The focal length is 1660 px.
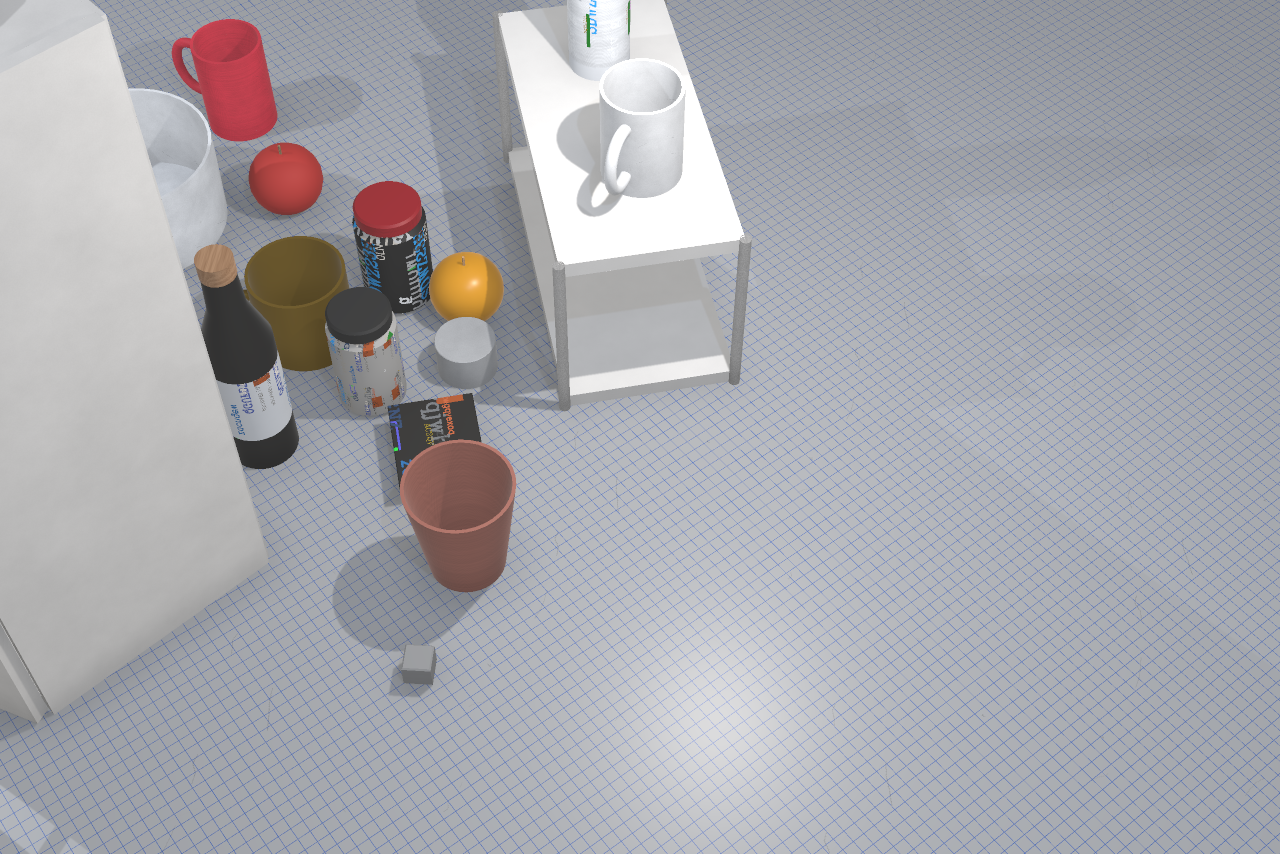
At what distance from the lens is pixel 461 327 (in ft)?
4.894

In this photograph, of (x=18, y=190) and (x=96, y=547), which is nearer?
(x=18, y=190)

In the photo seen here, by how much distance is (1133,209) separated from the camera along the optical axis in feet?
5.398

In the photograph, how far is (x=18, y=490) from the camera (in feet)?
3.659

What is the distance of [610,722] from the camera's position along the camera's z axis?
1.289 m

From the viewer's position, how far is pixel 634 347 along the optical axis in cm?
150.9

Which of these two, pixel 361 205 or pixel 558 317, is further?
pixel 361 205

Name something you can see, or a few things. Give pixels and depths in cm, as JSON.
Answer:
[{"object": "block", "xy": [419, 664], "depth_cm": 129.3}]

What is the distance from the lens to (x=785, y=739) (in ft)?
4.204

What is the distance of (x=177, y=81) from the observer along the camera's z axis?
1.753 m

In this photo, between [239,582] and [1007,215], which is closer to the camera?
[239,582]

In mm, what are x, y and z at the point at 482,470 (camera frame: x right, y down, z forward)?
(-128, 35, 1343)

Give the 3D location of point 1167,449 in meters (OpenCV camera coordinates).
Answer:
(0.464, 0.020, 1.459)

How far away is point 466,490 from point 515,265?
30.8cm

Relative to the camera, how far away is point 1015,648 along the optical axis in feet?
4.374

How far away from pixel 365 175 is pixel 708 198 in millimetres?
437

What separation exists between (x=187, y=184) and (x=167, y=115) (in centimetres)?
13.4

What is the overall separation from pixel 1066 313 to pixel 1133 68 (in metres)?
0.377
